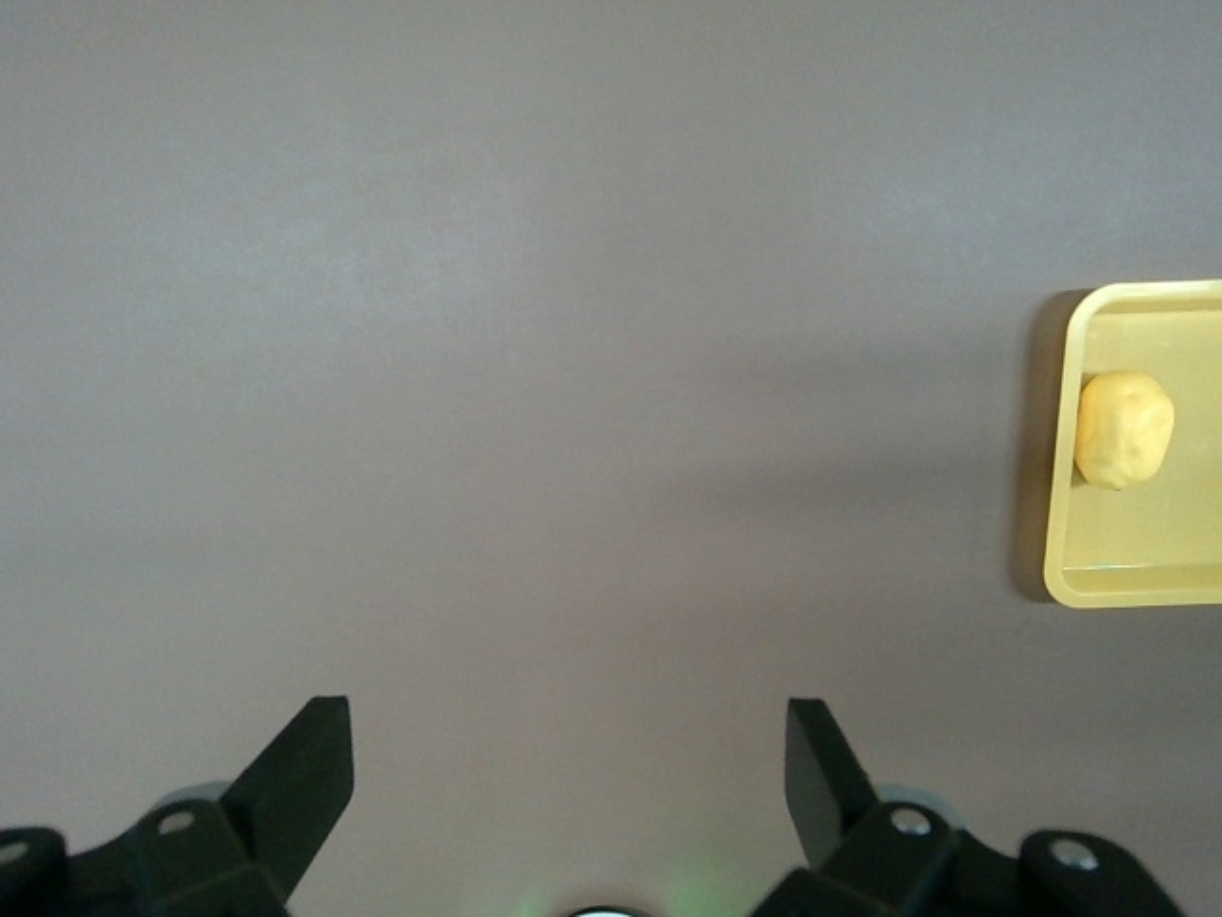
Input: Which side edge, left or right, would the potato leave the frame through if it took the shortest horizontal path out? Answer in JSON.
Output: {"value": "right"}
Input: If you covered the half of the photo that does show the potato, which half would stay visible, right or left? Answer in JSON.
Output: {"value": "left"}
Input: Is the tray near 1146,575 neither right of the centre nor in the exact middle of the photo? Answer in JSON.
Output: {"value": "no"}
